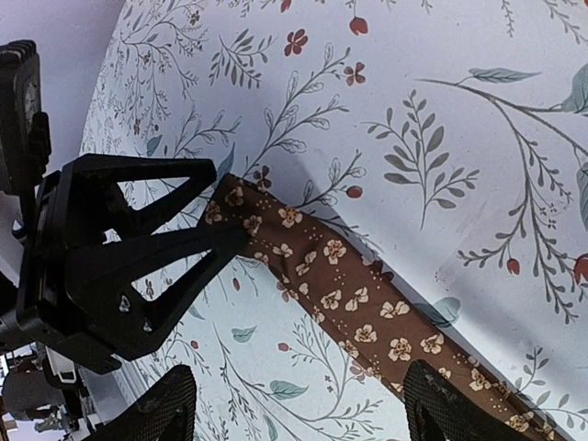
Query: The fabric at (x=350, y=298) sideways from the fingers: how far? Reply in plain English.
Result: 2.3 centimetres right, more or less.
Query: remaining fingertip advance to the fabric at (x=350, y=298)? Reply in plain English.
Result: The fabric at (x=350, y=298) is 4.4 centimetres ahead.
